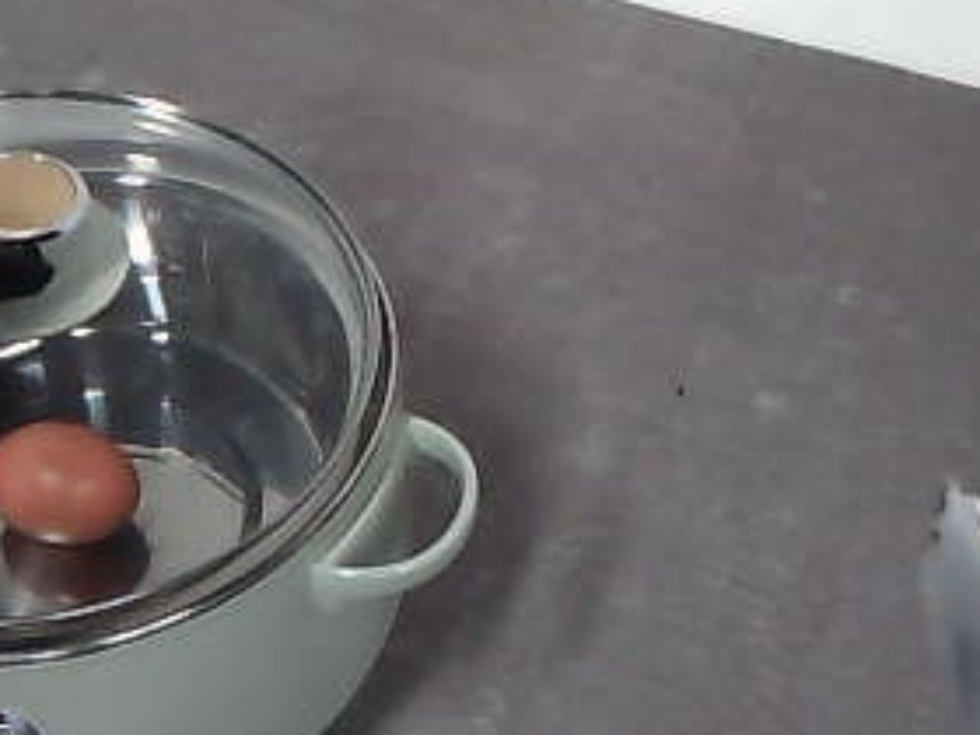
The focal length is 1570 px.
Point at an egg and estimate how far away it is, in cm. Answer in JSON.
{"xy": [57, 481], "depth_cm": 55.6}
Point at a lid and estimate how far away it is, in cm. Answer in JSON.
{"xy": [239, 365], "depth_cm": 62.8}
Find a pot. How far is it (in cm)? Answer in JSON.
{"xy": [138, 680], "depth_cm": 46.7}
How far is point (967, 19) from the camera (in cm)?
86.1
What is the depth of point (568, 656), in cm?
60.9
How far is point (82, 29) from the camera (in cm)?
89.7
